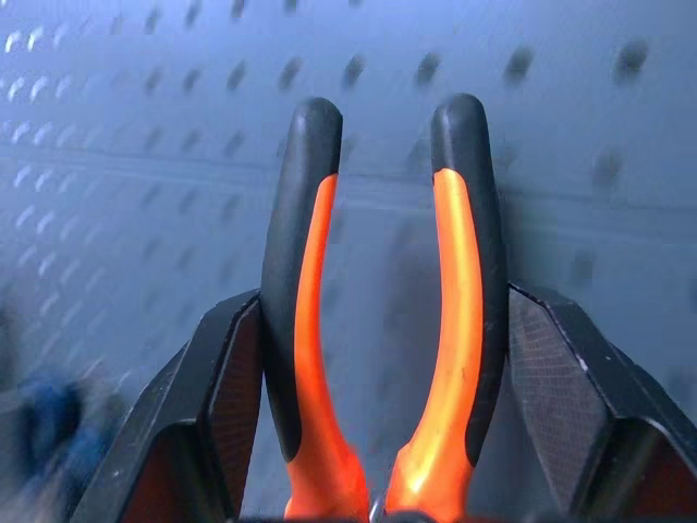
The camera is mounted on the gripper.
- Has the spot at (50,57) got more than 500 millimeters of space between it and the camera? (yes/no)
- no
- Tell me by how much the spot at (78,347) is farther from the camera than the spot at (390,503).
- 108 millimeters
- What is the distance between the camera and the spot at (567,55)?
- 112 millimeters
